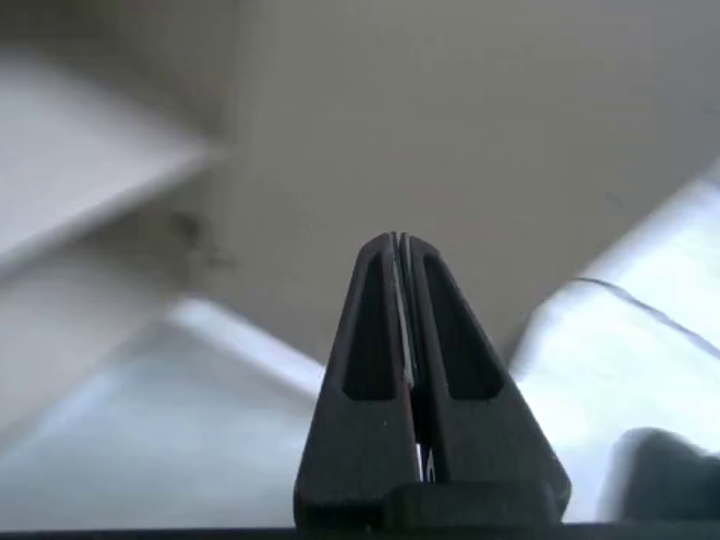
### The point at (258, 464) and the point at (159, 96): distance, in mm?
553 mm or so.

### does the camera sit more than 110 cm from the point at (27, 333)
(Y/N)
N

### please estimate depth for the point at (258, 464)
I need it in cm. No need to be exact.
About 77 cm.

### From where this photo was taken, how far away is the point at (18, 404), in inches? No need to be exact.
Around 23 in.

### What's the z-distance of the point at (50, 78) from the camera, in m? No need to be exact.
The point at (50, 78) sits about 0.48 m away.

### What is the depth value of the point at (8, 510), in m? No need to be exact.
Roughly 0.59 m from the viewpoint.

